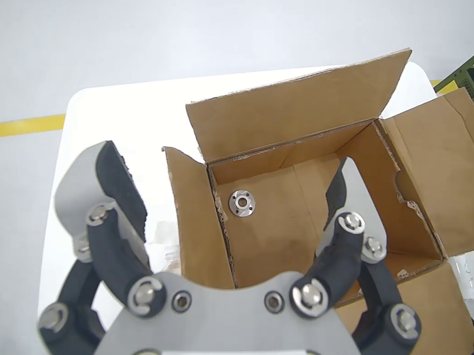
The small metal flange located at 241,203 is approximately 2 in in width.
